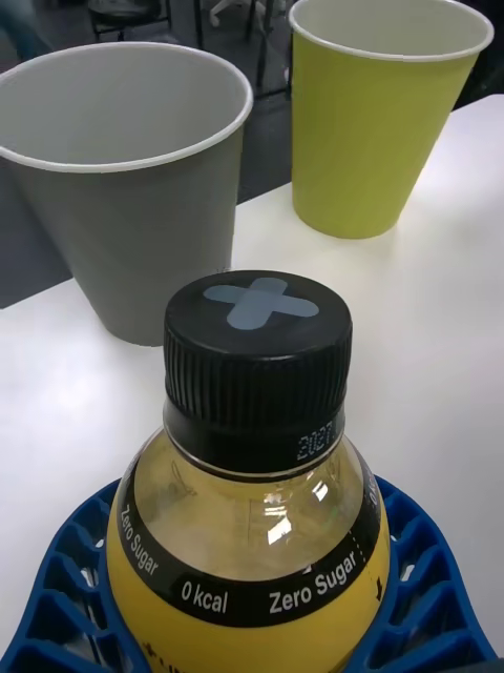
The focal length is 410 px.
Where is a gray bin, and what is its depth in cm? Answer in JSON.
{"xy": [126, 189], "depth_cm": 27.3}
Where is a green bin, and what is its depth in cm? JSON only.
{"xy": [373, 116], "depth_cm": 41.6}
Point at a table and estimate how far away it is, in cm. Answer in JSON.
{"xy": [441, 317], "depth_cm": 48.9}
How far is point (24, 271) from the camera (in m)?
1.49
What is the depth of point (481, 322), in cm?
48.4
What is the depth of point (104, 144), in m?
0.42
